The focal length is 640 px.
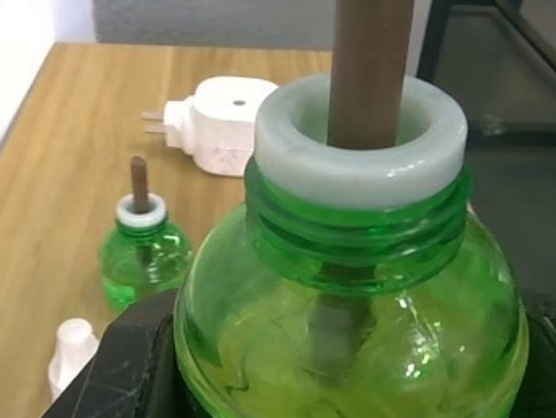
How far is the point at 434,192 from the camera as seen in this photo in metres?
0.063

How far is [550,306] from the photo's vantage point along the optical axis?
0.077 meters

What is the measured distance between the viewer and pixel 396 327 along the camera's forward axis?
66 mm

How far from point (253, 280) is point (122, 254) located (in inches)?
8.46

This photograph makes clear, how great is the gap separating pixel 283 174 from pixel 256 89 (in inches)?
13.44

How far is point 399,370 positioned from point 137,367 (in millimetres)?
28

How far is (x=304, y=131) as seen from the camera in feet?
0.230

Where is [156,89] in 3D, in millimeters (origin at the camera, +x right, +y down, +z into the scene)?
(-91, -89, 479)

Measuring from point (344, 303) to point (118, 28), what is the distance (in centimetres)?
67.5

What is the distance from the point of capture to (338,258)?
0.210ft

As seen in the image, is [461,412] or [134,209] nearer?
[461,412]

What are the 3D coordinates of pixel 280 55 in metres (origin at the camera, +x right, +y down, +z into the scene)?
(0.001, -0.129, 0.542)

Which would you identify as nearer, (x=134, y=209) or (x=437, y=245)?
(x=437, y=245)

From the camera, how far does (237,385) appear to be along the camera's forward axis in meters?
0.069

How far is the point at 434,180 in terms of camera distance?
0.062m

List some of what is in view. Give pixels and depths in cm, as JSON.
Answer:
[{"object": "mosquito repellent heater", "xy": [224, 122], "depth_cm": 36.8}, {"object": "small white cap", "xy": [71, 351], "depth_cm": 23.2}, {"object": "bottle", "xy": [349, 364], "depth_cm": 6.5}]

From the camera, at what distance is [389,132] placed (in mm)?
67

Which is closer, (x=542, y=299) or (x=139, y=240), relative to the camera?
(x=542, y=299)
